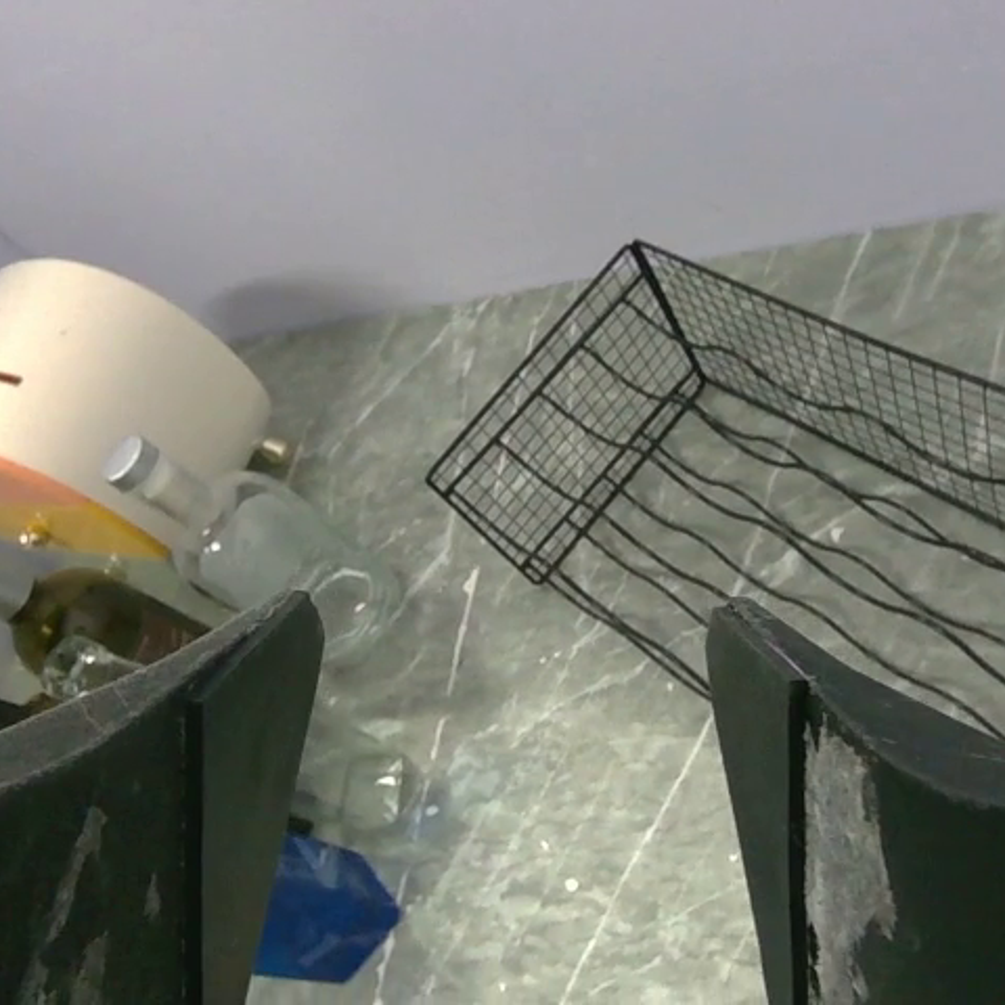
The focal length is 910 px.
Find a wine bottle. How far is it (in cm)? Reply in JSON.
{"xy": [59, 606], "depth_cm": 53.5}
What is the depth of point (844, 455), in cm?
59.3
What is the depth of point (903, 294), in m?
0.636
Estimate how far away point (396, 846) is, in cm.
59.6
